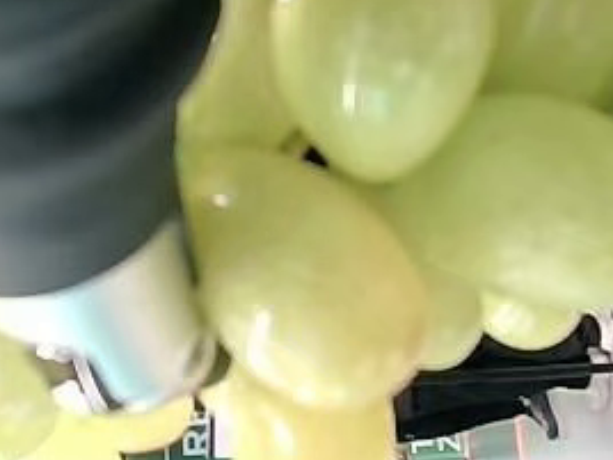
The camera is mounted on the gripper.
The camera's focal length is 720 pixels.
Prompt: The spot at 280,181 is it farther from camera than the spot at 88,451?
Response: no

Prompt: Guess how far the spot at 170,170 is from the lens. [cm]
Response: It's 6.9 cm away.

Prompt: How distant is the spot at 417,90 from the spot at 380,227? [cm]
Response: approx 1.8 cm

